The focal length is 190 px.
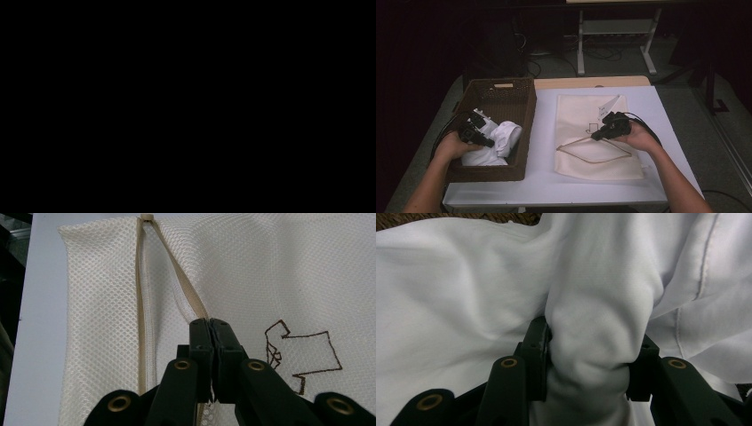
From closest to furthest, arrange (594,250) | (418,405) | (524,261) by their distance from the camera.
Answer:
(418,405) < (594,250) < (524,261)

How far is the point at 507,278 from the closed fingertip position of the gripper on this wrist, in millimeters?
54

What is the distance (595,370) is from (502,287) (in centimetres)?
7.5

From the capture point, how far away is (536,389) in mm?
77

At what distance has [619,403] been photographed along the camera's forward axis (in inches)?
3.21

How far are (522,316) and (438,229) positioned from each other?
0.242 ft

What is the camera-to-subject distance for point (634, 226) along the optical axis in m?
0.070

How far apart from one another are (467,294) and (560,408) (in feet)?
0.282

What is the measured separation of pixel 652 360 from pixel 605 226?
0.055m

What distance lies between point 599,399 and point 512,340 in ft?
0.229

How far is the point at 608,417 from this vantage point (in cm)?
8.1

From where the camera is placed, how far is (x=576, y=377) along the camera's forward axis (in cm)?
7.9

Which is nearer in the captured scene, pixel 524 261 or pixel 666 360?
pixel 666 360

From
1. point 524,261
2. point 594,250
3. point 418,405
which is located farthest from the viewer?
point 524,261

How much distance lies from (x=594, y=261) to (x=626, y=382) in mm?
51

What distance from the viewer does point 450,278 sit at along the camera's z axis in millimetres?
116

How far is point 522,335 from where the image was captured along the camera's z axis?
0.412ft

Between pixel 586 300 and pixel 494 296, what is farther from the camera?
pixel 494 296

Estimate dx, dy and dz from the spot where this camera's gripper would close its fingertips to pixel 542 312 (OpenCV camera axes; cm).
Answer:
(-2.3, -1.2, 0.9)

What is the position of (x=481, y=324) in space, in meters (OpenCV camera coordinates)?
(-0.052, 0.003, 0.121)

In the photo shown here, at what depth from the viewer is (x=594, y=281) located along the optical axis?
7.7 cm

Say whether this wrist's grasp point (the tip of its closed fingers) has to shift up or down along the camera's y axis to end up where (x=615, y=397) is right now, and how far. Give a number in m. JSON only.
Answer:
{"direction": "down", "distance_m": 0.025}

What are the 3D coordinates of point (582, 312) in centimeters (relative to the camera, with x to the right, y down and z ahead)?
(0.7, -0.3, 8.0)

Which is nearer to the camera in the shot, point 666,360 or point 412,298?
point 666,360

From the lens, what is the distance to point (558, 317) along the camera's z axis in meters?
0.084

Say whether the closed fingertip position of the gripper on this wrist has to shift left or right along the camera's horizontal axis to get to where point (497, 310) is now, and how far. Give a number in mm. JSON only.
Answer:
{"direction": "left", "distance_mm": 51}

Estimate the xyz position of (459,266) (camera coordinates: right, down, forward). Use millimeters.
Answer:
(-65, -33, 118)
